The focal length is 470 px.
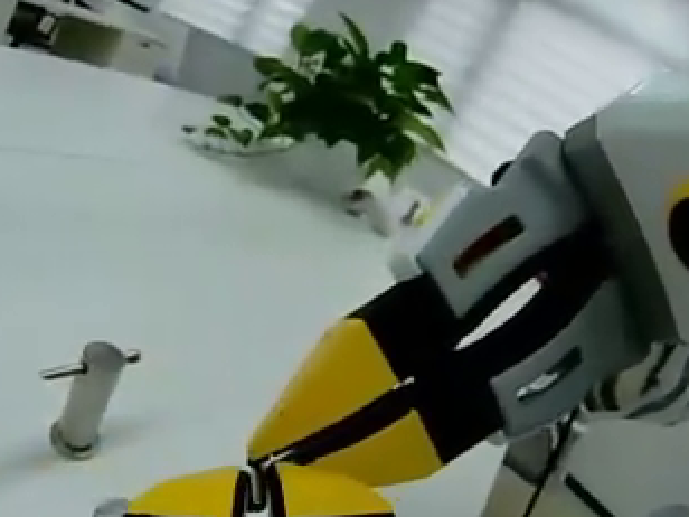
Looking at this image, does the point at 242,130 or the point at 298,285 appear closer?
the point at 298,285

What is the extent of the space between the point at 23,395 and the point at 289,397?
17.8cm

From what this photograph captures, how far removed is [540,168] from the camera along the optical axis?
5.27 inches

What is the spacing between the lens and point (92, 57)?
8.956ft

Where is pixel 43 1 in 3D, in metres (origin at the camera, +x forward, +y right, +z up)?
(2.286, -1.852, 1.712)

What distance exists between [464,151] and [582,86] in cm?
77.0

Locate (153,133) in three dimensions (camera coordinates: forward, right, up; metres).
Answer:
(0.744, -0.320, 0.217)

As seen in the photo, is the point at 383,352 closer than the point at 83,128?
Yes

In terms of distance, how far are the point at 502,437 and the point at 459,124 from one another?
254.7 cm

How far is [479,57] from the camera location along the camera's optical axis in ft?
7.918

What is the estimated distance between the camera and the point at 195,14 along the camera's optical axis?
336.9 cm

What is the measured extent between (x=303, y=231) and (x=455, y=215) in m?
0.582

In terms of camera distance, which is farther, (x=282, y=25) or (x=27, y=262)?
(x=282, y=25)

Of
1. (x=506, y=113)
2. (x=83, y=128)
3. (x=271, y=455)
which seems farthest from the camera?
(x=506, y=113)

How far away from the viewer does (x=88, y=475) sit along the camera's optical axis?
19.0cm

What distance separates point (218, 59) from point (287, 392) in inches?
57.74

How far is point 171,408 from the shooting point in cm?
26.4

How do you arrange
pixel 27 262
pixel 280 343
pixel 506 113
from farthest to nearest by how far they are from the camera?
1. pixel 506 113
2. pixel 280 343
3. pixel 27 262

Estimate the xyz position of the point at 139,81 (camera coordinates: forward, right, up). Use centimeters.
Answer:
(109.3, -51.6, 46.8)

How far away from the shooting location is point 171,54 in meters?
3.226

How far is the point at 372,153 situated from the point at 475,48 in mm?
1963

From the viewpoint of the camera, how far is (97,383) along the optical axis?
18.1 cm

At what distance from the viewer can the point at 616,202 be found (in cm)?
12.2
